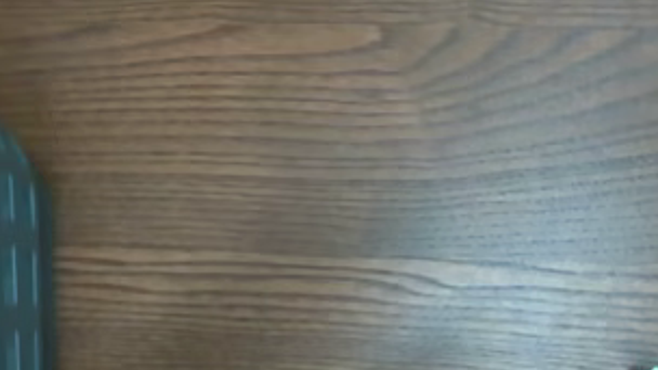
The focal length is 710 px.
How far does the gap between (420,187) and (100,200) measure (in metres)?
0.168

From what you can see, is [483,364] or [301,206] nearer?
[483,364]

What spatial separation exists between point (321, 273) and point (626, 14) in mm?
203

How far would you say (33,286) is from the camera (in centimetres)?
32.0

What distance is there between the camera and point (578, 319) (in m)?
0.339

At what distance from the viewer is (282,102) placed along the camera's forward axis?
37.3cm

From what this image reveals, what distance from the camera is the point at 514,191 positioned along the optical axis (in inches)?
13.91

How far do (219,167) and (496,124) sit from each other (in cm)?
14.4

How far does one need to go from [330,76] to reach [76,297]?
17.5 cm

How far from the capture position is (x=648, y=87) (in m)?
0.357

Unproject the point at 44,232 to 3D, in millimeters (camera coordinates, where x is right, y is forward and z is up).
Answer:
(-143, 353, -24)

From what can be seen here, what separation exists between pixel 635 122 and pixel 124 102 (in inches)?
10.37

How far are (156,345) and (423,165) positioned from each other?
0.164m

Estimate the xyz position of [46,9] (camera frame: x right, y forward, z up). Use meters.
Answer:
(-0.154, 0.395, 0.095)

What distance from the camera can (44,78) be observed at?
0.388 metres

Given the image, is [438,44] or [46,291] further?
[438,44]

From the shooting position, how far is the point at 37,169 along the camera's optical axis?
0.379 m

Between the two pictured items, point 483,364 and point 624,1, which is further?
point 624,1

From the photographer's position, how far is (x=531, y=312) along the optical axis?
1.120 feet

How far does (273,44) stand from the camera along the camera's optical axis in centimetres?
37.9

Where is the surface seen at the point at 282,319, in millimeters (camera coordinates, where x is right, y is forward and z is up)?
(-23, 352, -68)
